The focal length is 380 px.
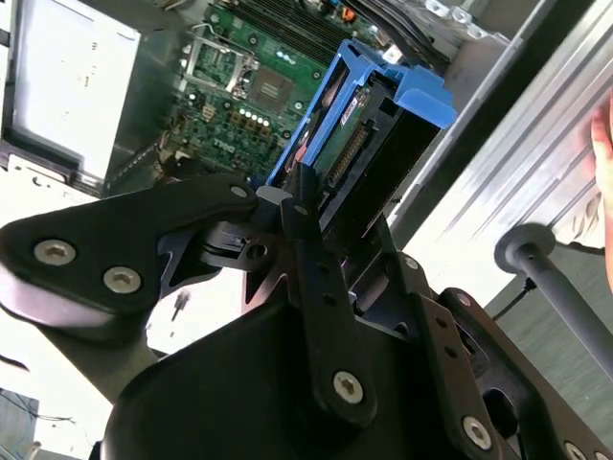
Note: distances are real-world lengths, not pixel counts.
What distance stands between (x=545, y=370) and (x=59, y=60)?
232.6cm

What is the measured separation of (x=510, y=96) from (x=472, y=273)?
34.8 centimetres

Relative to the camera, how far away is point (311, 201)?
0.129 metres

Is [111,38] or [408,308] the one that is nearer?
[408,308]

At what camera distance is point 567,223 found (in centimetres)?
51.2

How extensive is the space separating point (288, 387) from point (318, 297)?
0.020 m

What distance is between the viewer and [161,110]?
0.400 meters

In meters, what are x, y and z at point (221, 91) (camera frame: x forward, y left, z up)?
(0.418, 0.092, 0.151)

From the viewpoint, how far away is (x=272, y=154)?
45.6 centimetres

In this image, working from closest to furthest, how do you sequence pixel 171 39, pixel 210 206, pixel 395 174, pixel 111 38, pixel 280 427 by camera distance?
1. pixel 280 427
2. pixel 210 206
3. pixel 395 174
4. pixel 111 38
5. pixel 171 39

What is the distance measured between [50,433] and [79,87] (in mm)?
2376

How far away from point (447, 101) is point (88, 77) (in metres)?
0.277

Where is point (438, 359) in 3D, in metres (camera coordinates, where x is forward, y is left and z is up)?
(0.080, -0.028, -0.028)

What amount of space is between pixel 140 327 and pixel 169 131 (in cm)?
42.0

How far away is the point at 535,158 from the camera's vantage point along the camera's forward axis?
46.8 centimetres

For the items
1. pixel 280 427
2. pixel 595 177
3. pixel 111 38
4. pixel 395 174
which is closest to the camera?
pixel 280 427

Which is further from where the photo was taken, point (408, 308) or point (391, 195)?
point (391, 195)

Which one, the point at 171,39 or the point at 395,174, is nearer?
the point at 395,174

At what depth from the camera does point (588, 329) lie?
1.449 ft

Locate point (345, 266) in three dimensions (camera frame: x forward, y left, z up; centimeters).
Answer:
(14.0, -1.5, -1.4)

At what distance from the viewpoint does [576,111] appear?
1.438 ft

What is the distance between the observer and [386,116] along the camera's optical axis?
0.121 metres

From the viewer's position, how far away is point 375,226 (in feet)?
0.452
